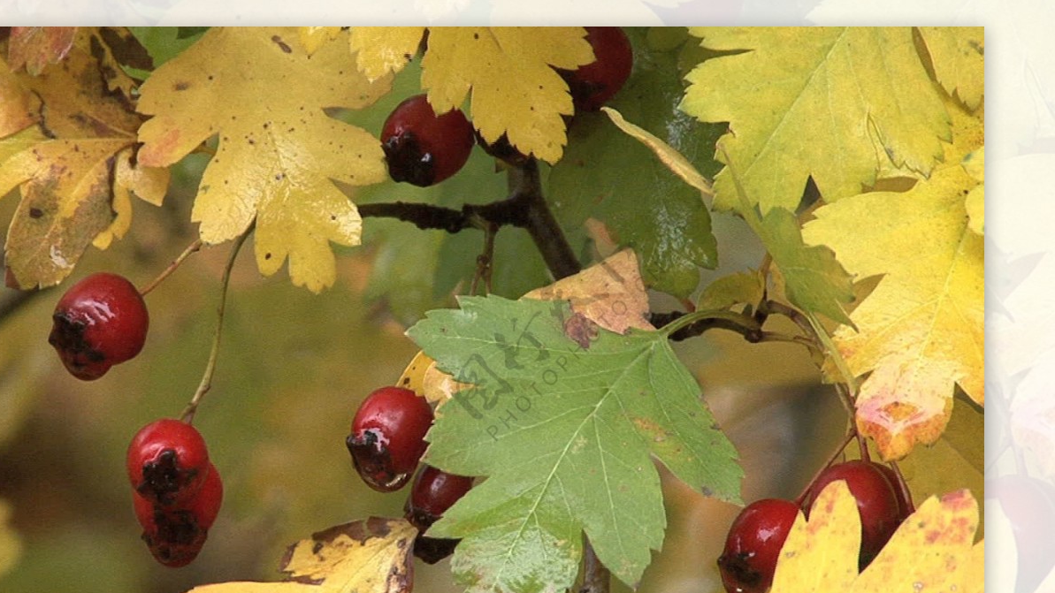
What is the depth value of the berry stem at (217, 332)? Reply in plain English. Answer: Looking through the camera, the berry stem at (217, 332) is about 26.2 cm away.
Between the lobed maple-like leaf at (559, 450) and the orange-tinged leaf at (913, 299), what's the distance? Reply in plain English. Answer: Straight-line distance, the lobed maple-like leaf at (559, 450) to the orange-tinged leaf at (913, 299): 4.4 cm.
What's the depth to the orange-tinged leaf at (913, 299)? Reply in plain English. Answer: The camera is separated from the orange-tinged leaf at (913, 299) by 26.0 cm.
does the camera sit more than 20 cm from the ripe red fruit at (99, 325) Answer: yes
